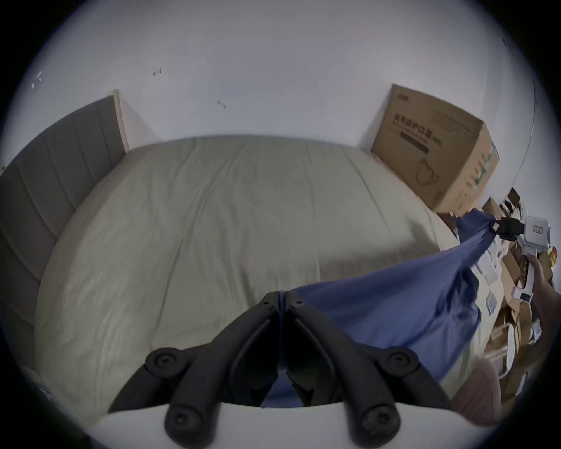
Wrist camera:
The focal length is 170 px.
Along the camera's viewing axis, point (x=344, y=164) is 64.9 centimetres out.
The vector from point (x=268, y=272) to point (x=305, y=165) has a length of 43.5 centimetres.
The camera sees point (x=155, y=188) at a depth of 39.7 centimetres.
Between point (x=145, y=265) and point (x=166, y=315), the more distant from the lens is point (x=145, y=265).
Measured in 3D, the distance from point (x=174, y=290) to point (x=166, y=315) is 4.5 centimetres.
